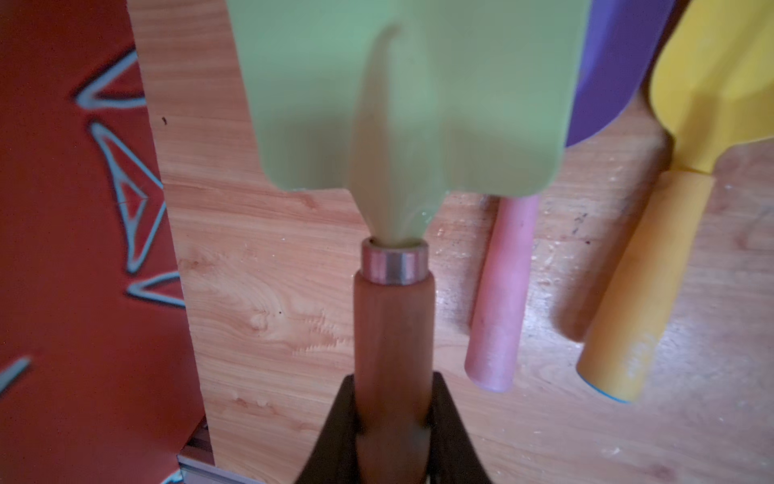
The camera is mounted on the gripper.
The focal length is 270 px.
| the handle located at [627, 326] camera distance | 126 mm |
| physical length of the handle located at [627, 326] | 101 mm |
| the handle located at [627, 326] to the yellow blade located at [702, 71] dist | 106 mm |
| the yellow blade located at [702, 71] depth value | 112 mm |
